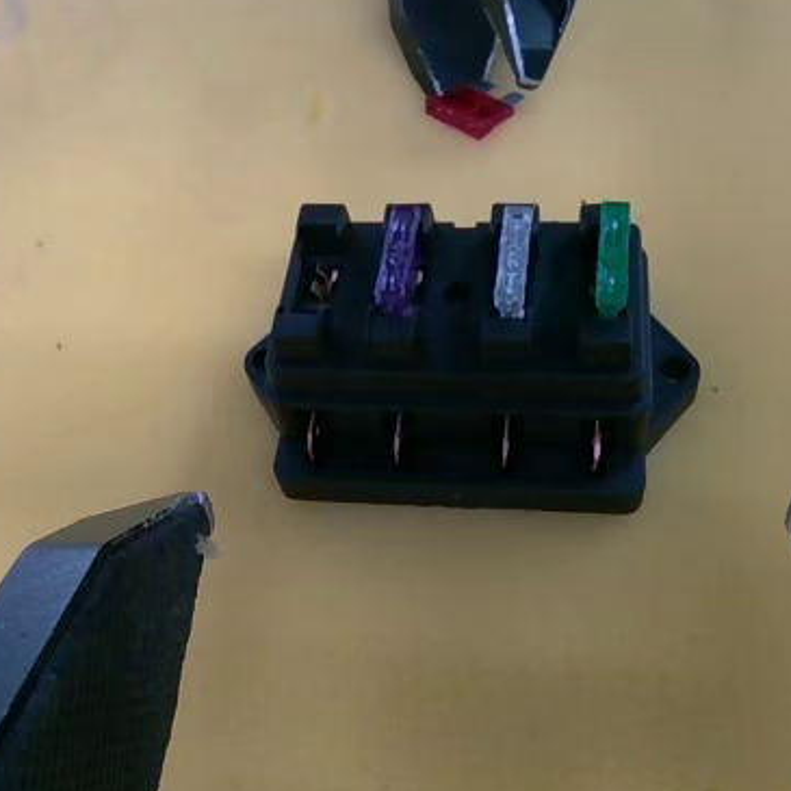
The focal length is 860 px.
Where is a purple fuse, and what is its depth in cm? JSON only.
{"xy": [399, 276], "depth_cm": 13.5}
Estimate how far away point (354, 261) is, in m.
0.14
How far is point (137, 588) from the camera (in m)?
0.08
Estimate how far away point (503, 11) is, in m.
0.19
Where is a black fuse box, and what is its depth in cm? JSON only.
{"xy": [443, 362], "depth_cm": 13.1}
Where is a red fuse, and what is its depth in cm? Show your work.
Position in the image: (471, 109)
Endpoints: (428, 104), (507, 119)
Apparent span = √((507 - 428)² + (119 - 104)²) = 80 px
Real span ≈ 1.9 cm
Depth = focal length · real span / apparent span = 860 · 1.9 / 80 = 20.4 cm
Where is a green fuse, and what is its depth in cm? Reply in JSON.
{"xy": [616, 215], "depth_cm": 13.5}
